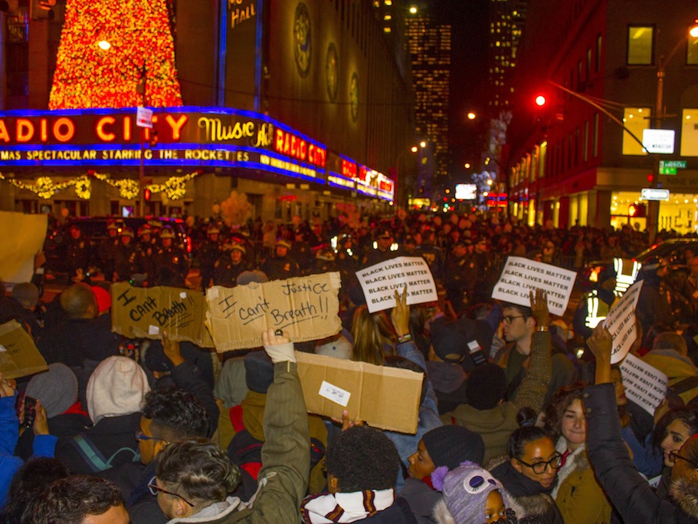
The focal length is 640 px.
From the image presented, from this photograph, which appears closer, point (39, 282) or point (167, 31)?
point (39, 282)

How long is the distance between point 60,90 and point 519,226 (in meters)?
23.3

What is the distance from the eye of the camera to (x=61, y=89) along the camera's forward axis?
3198cm

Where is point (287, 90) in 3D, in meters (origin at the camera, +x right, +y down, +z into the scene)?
(-3.57, -9.94, 37.47)

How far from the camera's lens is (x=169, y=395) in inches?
133

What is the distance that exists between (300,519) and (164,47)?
31847 mm

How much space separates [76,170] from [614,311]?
32975 millimetres

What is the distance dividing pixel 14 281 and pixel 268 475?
5738mm

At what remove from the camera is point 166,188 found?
107 feet

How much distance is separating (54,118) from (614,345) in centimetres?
3177

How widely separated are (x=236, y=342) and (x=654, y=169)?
19.2 m

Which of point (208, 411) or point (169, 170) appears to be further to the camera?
point (169, 170)

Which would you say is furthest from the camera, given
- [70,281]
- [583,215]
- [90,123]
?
[583,215]

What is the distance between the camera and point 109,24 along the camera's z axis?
3082 cm

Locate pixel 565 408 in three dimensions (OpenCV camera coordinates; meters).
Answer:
(1.22, 0.82, 3.63)

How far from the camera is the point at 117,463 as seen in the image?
12.0 ft

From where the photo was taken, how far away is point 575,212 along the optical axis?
4187cm

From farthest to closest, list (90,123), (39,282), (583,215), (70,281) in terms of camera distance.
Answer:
(583,215) > (90,123) > (70,281) > (39,282)

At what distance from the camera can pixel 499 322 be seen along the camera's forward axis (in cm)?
696

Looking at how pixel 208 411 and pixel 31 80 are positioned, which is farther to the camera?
pixel 31 80

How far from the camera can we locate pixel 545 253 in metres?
13.0

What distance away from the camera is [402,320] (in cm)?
466

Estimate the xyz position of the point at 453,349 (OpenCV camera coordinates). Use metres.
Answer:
(0.80, 0.67, 4.98)
